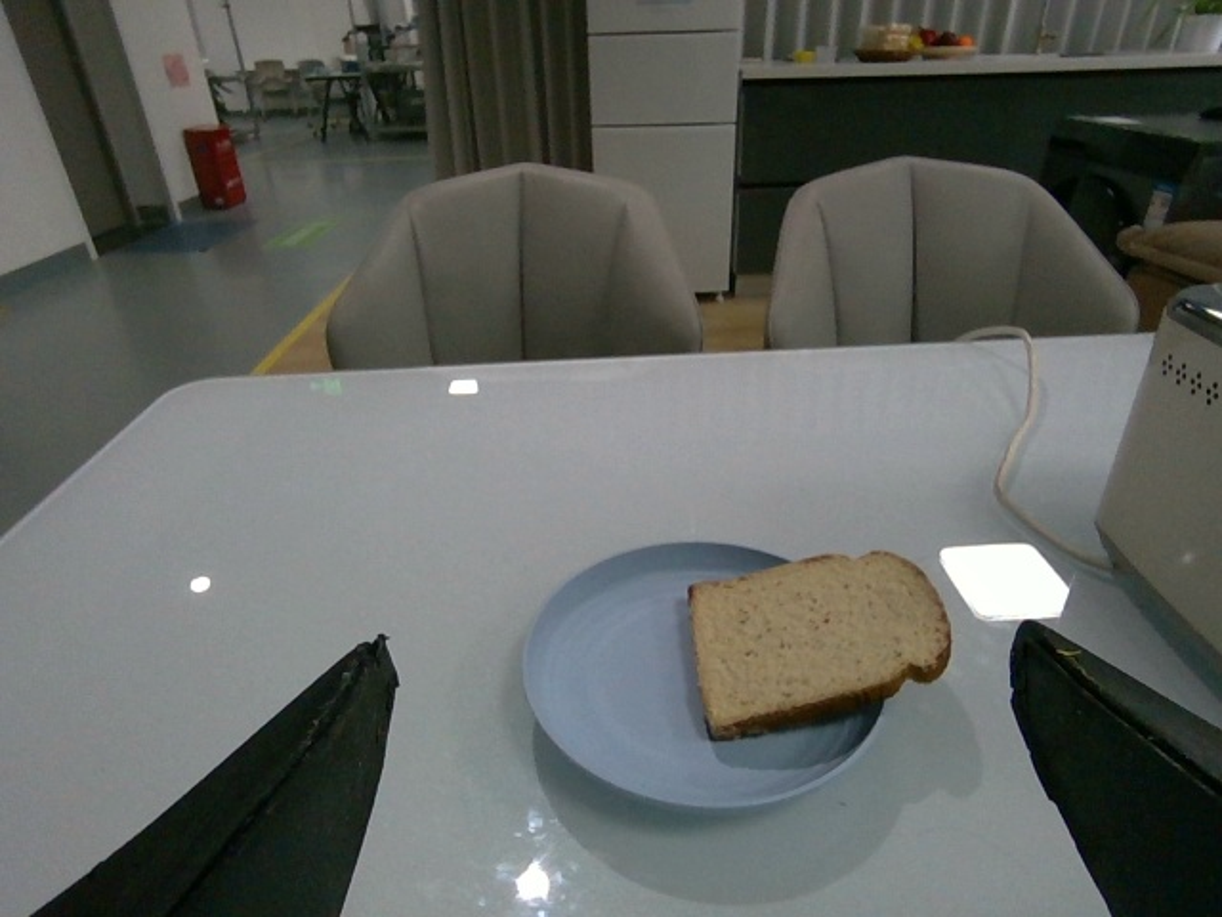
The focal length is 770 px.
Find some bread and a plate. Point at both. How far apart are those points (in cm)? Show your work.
Bread: pixel (804, 640), depth ≈ 40.7 cm
Plate: pixel (608, 663), depth ≈ 44.2 cm
Gap in the image plane ≈ 10.7 cm
Depth gap = 44.2 - 40.7 = 3.5 cm
Distance = √(gap in the image plane² + depth gap²) = √(10.7² + 3.5²) = 11.3 cm
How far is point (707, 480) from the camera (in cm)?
62.7
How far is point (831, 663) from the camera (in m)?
0.388
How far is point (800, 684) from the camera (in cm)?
38.2
